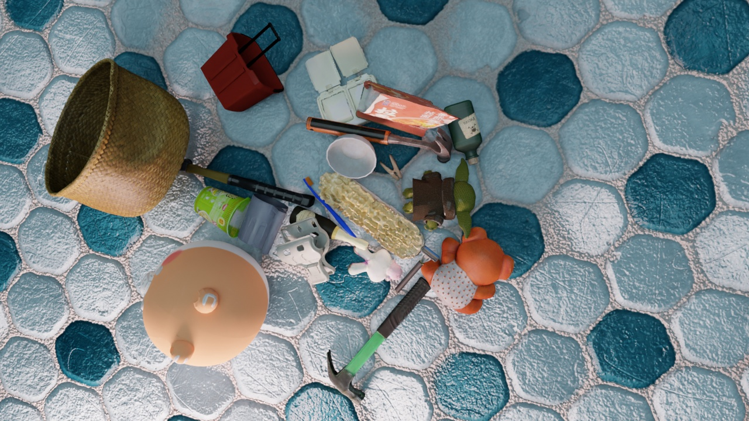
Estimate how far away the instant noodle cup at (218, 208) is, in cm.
122.0
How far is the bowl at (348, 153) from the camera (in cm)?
113.0
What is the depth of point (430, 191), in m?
1.104
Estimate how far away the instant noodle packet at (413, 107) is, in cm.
105.7
